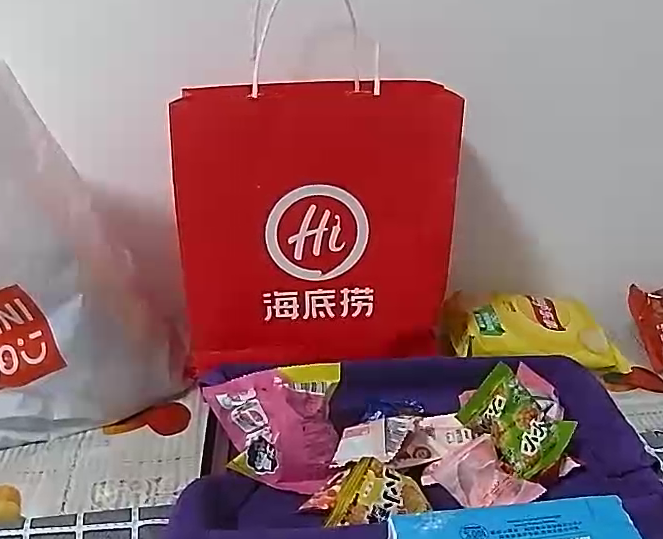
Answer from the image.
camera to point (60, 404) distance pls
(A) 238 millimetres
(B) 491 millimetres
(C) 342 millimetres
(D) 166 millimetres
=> B
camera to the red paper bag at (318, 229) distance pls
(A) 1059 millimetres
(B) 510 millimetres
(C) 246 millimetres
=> B
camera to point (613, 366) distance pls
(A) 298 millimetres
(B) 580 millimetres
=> B
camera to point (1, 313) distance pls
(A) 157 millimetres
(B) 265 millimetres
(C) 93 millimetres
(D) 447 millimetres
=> D
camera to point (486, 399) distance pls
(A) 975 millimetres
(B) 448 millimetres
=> B
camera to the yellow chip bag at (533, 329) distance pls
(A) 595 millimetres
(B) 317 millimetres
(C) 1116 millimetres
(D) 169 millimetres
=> A
